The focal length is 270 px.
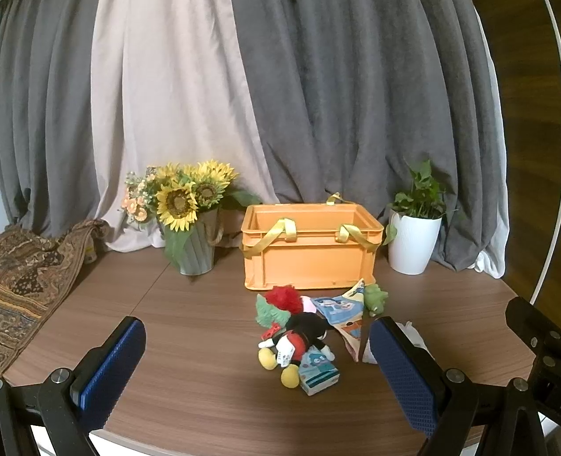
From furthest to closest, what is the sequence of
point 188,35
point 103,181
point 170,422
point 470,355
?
point 103,181 > point 188,35 > point 470,355 > point 170,422

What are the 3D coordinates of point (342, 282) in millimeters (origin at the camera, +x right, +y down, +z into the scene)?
(136, 118, 574)

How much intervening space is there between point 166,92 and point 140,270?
1.564ft

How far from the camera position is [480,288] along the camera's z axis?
1.781 feet

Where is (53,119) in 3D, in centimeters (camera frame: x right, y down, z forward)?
(-67.4, -34.4, 55.9)

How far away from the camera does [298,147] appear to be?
665mm

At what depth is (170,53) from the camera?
557mm

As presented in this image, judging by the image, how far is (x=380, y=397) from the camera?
0.311 m

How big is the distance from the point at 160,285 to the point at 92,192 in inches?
17.19

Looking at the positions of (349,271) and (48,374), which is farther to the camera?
(349,271)

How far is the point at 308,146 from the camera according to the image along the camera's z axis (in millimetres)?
660

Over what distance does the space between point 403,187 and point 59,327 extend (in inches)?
36.95

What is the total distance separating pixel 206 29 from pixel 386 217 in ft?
2.331

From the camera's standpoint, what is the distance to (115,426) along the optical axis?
0.242m

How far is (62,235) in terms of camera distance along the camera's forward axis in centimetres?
66.1

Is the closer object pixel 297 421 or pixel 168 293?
pixel 297 421

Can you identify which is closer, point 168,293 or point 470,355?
point 470,355

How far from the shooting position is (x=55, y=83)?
0.519 meters

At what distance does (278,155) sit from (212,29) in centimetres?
38.6

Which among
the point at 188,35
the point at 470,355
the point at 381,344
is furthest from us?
the point at 188,35

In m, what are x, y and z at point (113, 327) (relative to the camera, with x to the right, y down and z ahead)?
(-0.326, 0.194, 0.435)

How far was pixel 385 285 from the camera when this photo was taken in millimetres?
586

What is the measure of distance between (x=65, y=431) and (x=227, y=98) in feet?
2.253
